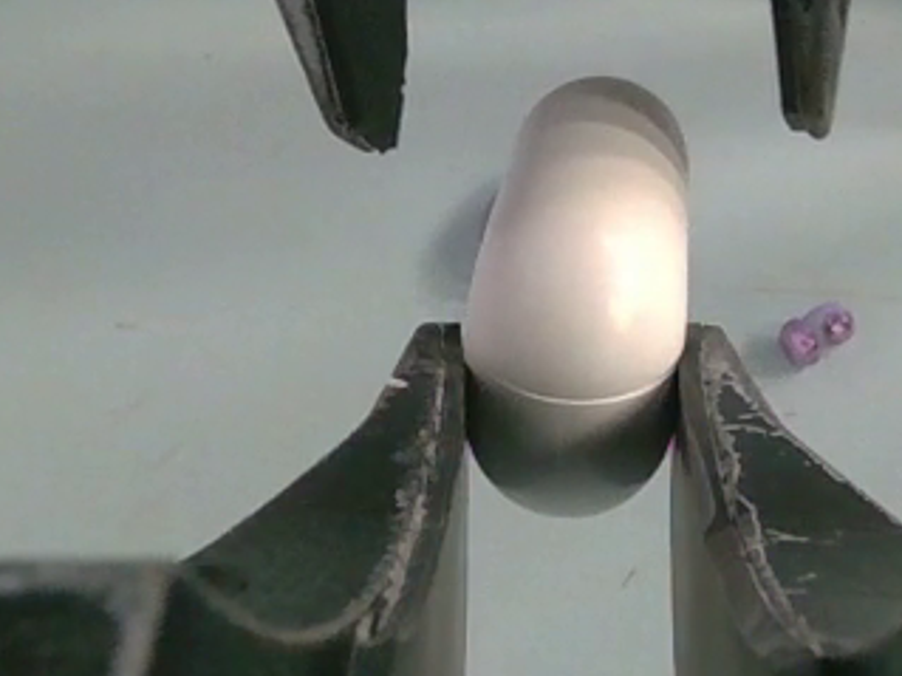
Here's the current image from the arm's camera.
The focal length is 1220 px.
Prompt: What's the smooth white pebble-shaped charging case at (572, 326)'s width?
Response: 23 mm.

